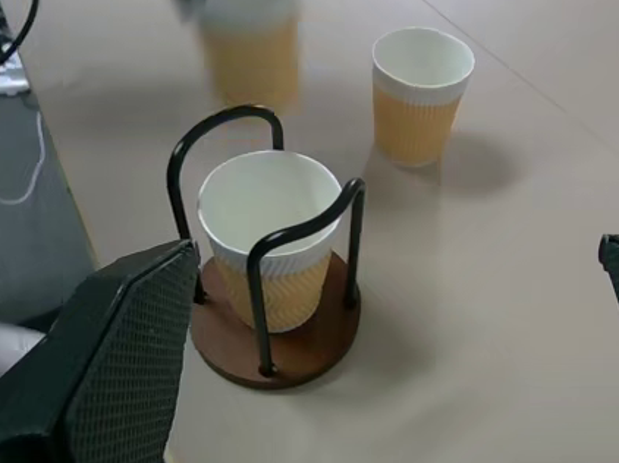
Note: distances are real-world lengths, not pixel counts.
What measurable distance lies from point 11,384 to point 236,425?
263 mm

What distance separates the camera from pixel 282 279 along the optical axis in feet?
0.928

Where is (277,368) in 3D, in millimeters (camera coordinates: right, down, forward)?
(-17, 75, 326)

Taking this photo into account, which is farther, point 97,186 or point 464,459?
point 97,186

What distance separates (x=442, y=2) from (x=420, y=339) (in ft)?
1.268

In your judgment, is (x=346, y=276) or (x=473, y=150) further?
(x=473, y=150)

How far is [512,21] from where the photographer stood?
1.830ft

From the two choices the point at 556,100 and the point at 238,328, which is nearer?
the point at 238,328

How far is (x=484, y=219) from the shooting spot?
0.402m

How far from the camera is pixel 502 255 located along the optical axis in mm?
383

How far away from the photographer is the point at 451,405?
323 millimetres

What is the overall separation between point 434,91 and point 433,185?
7.5 centimetres

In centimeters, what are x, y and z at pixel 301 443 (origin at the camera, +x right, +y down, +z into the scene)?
(-0.4, 11.0, 31.0)

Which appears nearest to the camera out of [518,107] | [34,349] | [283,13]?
[34,349]

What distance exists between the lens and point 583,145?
17.77 inches

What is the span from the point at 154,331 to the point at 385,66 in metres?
0.355

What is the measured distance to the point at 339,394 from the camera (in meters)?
0.325

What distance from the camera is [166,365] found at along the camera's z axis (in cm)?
8.9

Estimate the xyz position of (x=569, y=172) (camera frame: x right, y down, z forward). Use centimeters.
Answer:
(20.0, -4.5, 43.3)

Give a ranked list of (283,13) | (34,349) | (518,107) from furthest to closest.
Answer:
(518,107) > (283,13) > (34,349)

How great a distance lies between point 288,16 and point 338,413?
25.7 cm

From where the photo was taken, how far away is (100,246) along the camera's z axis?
0.384 metres

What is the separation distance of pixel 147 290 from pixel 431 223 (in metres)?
0.333
